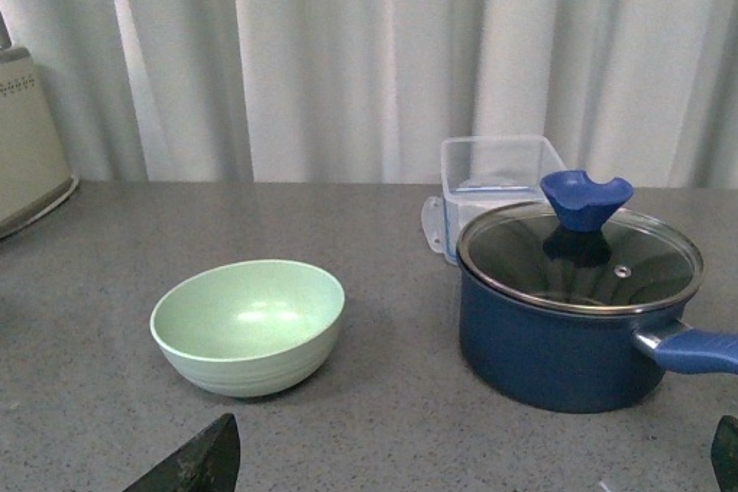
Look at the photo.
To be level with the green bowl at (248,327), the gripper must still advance 12.3 inches.
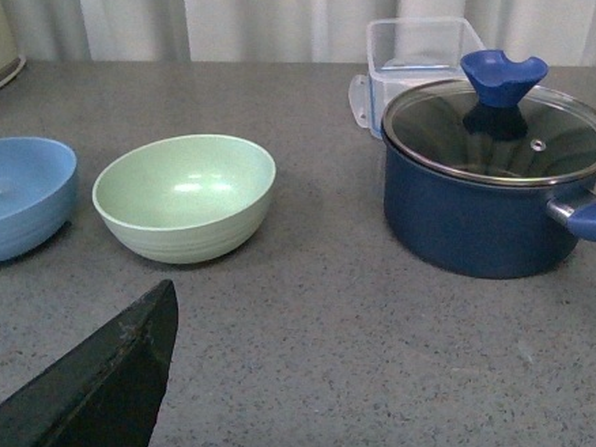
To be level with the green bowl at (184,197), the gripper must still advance 12.3 inches.
